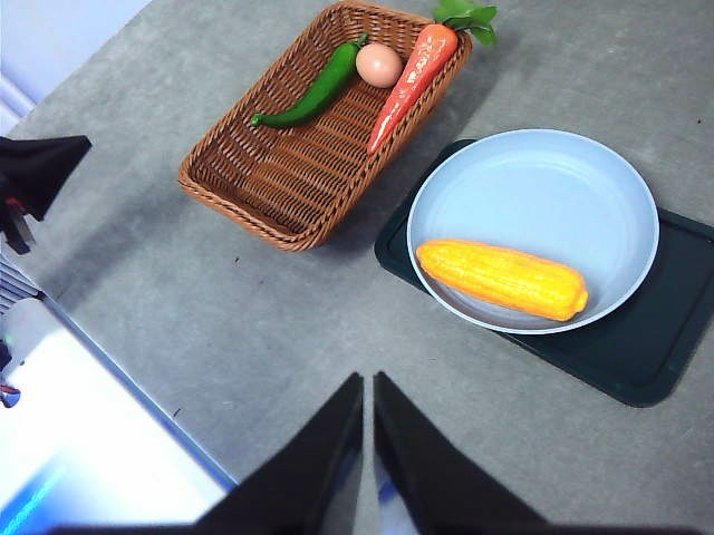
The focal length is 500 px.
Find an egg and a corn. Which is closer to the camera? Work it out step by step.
Egg: at (379, 64), depth ≈ 53.8 cm
Corn: at (502, 280), depth ≈ 38.4 cm
Compare the depths: 38.4 < 53.8
Answer: corn
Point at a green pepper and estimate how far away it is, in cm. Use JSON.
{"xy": [314, 96], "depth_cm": 55.5}
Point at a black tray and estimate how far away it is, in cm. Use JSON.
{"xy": [658, 346], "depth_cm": 37.6}
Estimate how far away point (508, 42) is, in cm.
57.0
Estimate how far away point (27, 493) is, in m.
0.450
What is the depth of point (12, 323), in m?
0.553
